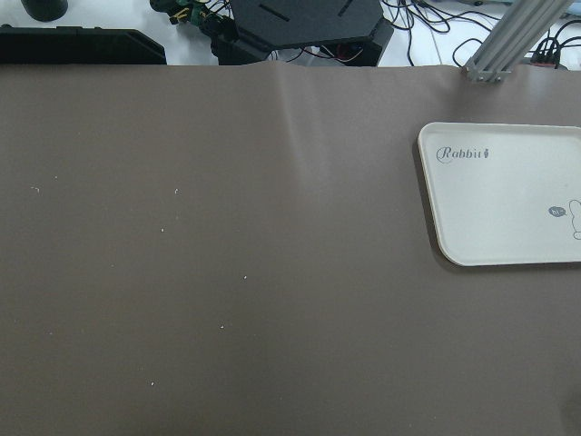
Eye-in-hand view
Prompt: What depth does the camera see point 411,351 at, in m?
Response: 0.514 meters

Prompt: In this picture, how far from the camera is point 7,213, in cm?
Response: 50.2 centimeters

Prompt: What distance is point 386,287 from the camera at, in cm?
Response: 53.9 centimeters

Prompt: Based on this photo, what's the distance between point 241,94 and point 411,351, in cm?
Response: 41.8 centimeters

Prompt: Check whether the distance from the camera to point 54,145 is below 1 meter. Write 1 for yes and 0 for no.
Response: 1

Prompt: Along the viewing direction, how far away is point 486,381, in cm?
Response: 51.4 centimeters

